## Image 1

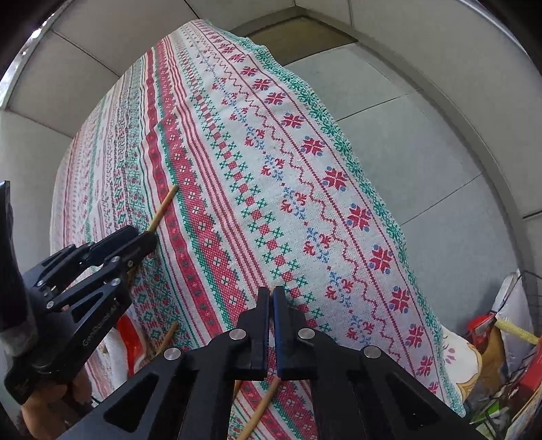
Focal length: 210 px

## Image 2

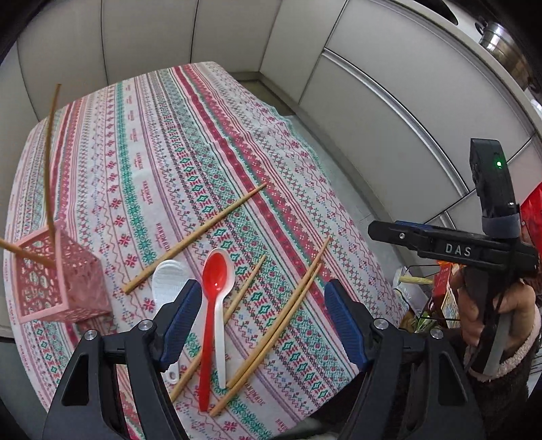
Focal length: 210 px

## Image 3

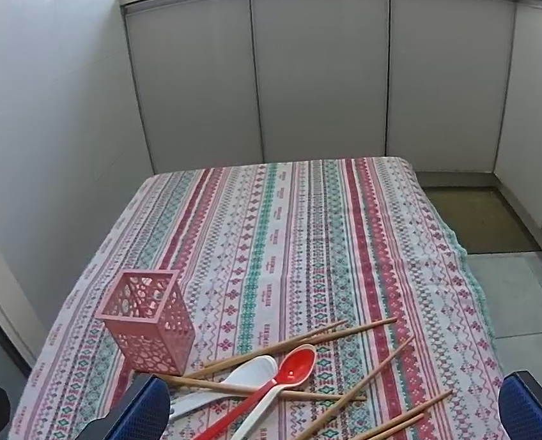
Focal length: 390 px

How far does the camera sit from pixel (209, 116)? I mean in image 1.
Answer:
17.5 centimetres
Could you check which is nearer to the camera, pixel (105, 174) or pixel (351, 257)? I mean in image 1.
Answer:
pixel (351, 257)
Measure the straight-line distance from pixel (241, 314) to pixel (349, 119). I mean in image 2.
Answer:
76.7 centimetres
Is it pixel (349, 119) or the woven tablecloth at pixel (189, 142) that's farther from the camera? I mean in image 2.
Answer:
pixel (349, 119)
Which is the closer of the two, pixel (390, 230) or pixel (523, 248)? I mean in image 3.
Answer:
pixel (390, 230)
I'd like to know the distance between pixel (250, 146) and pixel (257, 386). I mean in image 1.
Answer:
18.1 centimetres
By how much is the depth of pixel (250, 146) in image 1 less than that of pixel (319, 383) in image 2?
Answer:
5.2 centimetres
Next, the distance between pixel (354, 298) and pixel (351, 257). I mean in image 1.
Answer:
2.5 centimetres
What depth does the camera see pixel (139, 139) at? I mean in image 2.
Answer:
28.8 centimetres
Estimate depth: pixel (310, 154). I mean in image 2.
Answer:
36.0 centimetres
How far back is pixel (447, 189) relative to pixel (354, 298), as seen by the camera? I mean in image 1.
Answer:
25.6 centimetres
